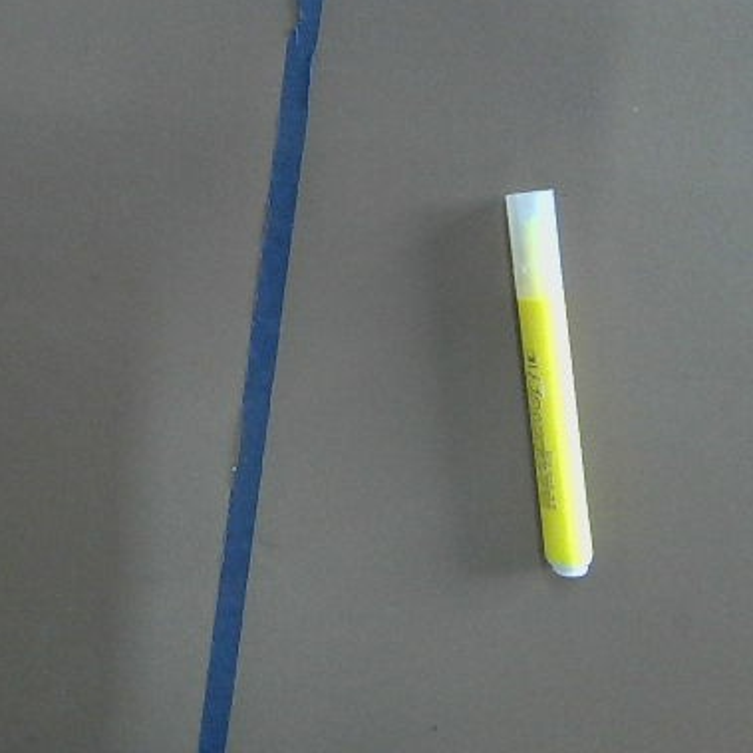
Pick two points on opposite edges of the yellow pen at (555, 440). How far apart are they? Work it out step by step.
Real size ≈ 13.4 cm
Edges: (529, 194), (570, 577)
Apparent size = √((570 − 529)² + (577 − 194)²) = 385 px
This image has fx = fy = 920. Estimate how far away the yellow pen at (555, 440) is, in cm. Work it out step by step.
Distance from the camera = focal length × real size ÷ apparent size = 920 × 13.4 ÷ 385 = 32.0 cm
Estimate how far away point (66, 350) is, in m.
0.324
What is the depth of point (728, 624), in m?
0.326
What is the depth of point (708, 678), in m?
0.327
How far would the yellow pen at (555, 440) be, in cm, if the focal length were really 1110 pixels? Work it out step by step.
Distance from the camera = focal length × real size ÷ apparent size = 1110 × 13.4 ÷ 385 = 38.6 cm
